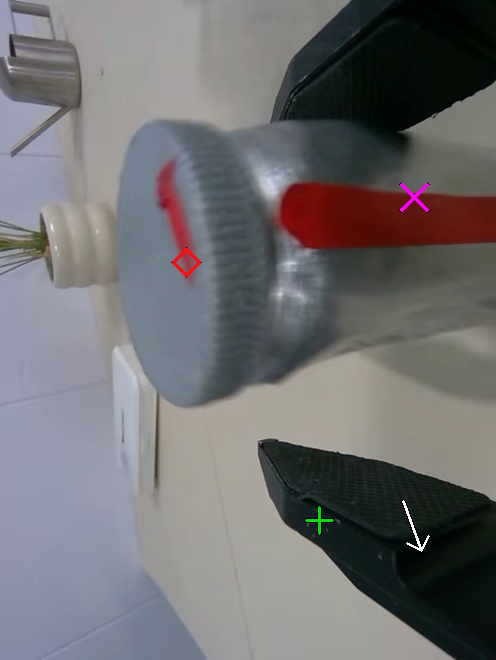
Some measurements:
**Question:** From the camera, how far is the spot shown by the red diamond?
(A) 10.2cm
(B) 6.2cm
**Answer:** B

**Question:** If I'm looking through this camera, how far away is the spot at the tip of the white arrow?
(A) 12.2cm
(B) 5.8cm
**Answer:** B

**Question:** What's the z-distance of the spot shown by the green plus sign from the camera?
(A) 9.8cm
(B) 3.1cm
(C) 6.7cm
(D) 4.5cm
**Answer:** C

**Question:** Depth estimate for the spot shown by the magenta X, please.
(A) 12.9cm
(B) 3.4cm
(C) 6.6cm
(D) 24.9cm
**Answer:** C

